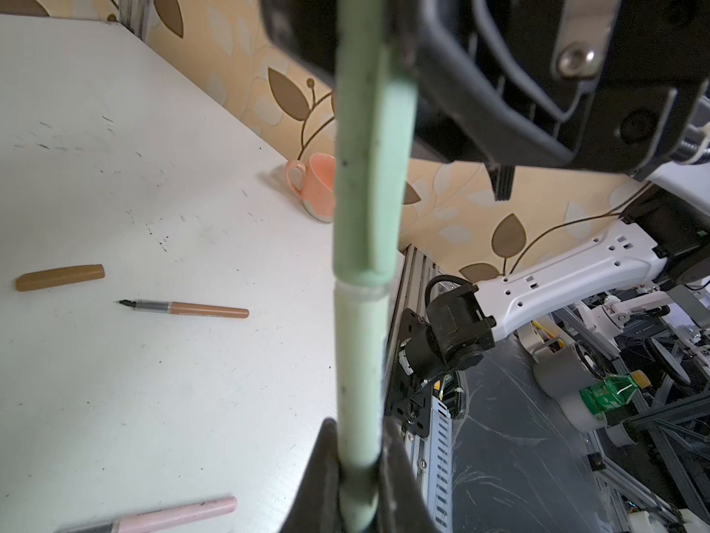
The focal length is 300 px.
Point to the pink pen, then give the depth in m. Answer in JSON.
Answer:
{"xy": [165, 512], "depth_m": 0.226}

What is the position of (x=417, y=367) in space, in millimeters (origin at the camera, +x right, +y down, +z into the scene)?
(91, 137, 429)

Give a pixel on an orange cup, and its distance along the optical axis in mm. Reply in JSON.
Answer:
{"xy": [314, 184], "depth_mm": 499}

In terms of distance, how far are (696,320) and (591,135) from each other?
79.6 cm

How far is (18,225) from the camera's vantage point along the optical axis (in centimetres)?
28.4

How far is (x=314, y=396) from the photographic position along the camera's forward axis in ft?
1.148

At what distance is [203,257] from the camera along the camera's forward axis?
1.231ft

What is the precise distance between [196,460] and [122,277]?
0.185 metres

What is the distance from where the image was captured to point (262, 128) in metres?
0.672

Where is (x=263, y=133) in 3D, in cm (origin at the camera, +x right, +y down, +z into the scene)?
(-20.7, -28.1, 67.7)

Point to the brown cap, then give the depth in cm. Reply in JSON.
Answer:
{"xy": [61, 276], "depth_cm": 27.1}

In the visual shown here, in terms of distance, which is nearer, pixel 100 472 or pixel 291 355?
pixel 100 472

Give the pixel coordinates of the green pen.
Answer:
(358,369)

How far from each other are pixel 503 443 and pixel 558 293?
277 mm

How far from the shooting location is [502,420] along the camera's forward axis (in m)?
0.515

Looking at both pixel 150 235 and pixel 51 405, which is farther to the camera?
pixel 150 235

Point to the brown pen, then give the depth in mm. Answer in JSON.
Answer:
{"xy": [191, 308], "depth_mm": 322}

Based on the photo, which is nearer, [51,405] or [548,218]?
[51,405]

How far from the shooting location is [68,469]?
0.703 feet

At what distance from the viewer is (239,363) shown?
12.75 inches

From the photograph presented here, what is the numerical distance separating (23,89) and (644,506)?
4.008 ft

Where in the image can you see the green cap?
(372, 161)

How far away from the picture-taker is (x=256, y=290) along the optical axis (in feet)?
1.281
